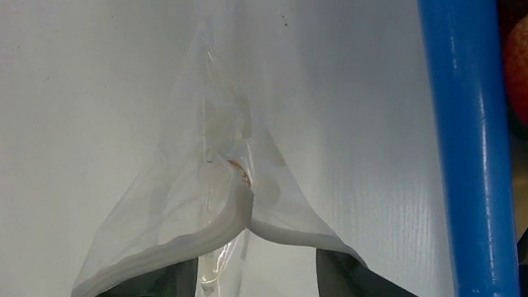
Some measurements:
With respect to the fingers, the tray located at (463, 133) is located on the right.
